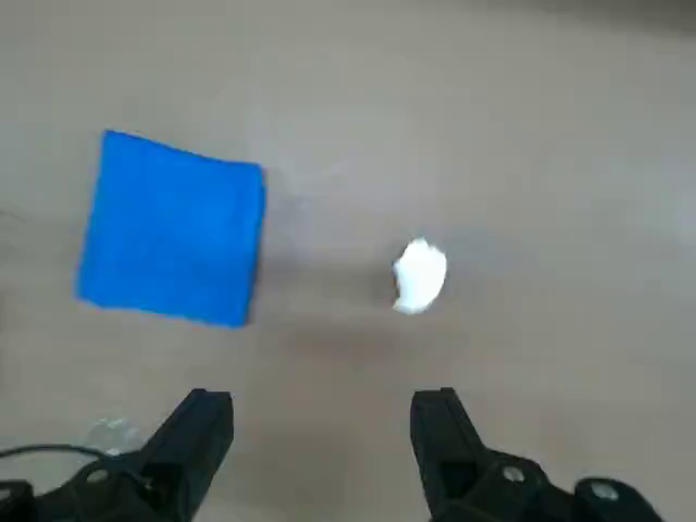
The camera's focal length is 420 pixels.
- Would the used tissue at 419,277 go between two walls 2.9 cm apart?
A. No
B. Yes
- A
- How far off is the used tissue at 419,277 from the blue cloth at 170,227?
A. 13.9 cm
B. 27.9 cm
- B
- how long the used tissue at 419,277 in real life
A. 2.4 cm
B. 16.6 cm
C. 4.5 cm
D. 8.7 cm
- D
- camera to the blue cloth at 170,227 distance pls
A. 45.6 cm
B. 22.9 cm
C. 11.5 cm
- A
